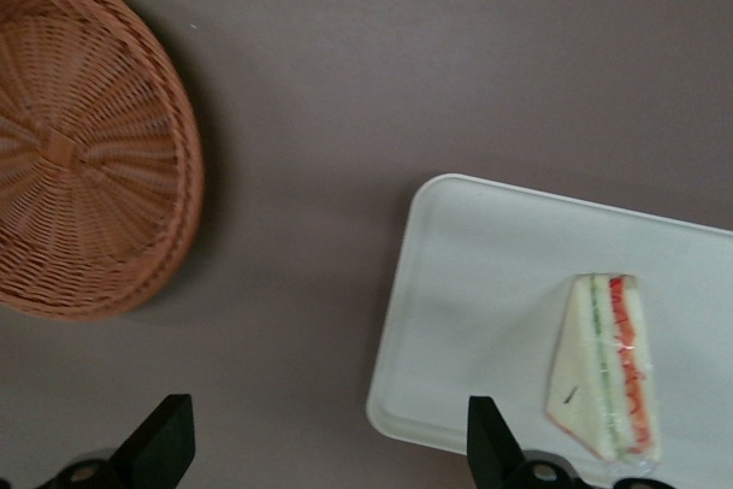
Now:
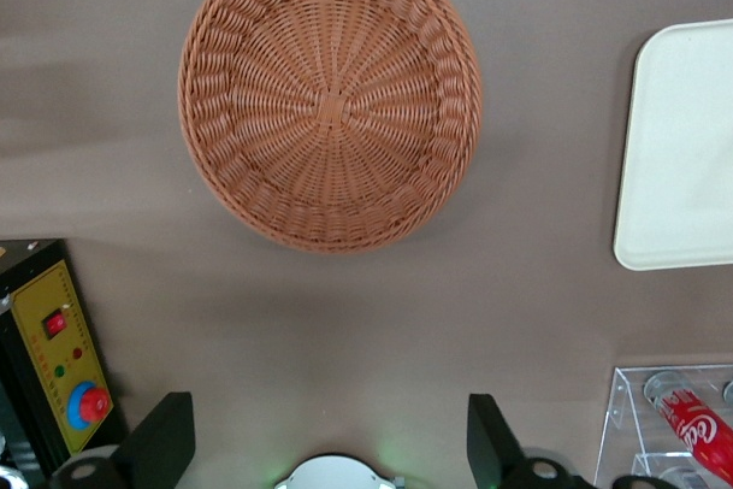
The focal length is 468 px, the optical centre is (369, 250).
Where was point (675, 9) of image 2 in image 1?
[466, 156]
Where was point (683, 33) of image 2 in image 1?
[472, 185]
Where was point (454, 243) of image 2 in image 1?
[192, 341]
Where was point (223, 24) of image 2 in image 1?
out of view
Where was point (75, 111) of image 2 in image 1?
out of view
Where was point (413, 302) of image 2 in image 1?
[140, 392]
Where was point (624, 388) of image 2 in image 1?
out of view
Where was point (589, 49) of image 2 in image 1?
[365, 171]
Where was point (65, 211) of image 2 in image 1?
out of view
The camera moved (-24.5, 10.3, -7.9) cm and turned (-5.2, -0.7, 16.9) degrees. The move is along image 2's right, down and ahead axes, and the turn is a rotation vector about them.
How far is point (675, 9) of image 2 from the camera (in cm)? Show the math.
In image 1: (466, 156)
Lens distortion: small
Corrected for the turn = (466, 156) rotated by (5.2, 0.7, -16.9) degrees = (436, 85)
Disparity in x = 436 - 675 = -239 px
Pixels from centre = 436 - 369 = 67 px
Depth = (focal length * move right - pixels from centre * move ahead) / disparity = (468 * (-24.5) - 67 * (-7.9)) / (-239) = (-11466 - (-529.3)) / (-239) = -10936.7 / (-239) = 45.8 cm
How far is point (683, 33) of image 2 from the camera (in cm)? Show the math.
In image 1: (472, 185)
Lens distortion: small
Corrected for the turn = (472, 185) rotated by (5.2, 0.7, -16.9) degrees = (450, 113)
Disparity in x = 450 - 683 = -233 px
Pixels from centre = 450 - 369 = 81 px
Depth = (focal length * move right - pixels from centre * move ahead) / disparity = (468 * (-24.5) - 81 * (-7.9)) / (-233) = (-11466 - (-639.9)) / (-233) = -10826.1 / (-233) = 46.5 cm
